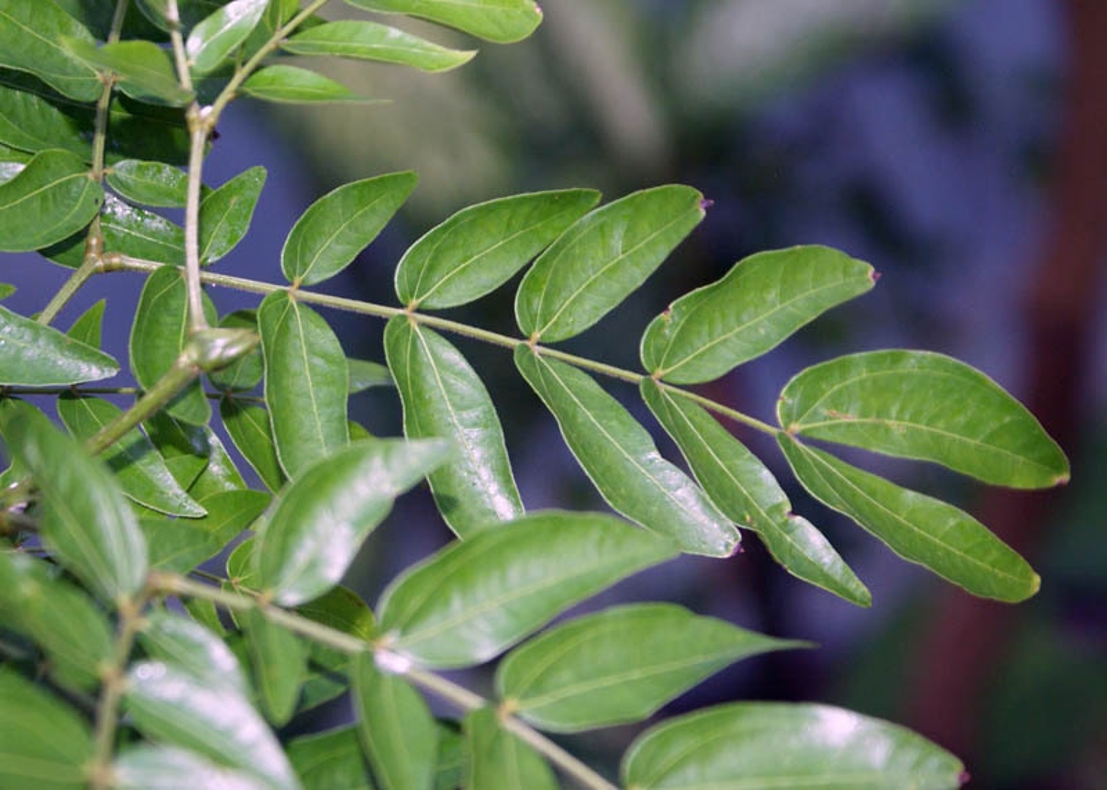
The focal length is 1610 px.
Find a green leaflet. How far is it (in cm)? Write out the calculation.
Position in the image: (620, 664)
Opposite edges: (498, 692), (800, 642)
Size in pixels = sqrt((800 - 498)^2 + (692 - 642)^2) = 306 px
True size: about 4.8 cm
Depth = focal length * true size / size in pixels = 1610 * 4.8 / 306 = 25.3 cm
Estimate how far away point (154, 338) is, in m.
0.33
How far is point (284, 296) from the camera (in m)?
0.33
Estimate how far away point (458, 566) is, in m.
0.25
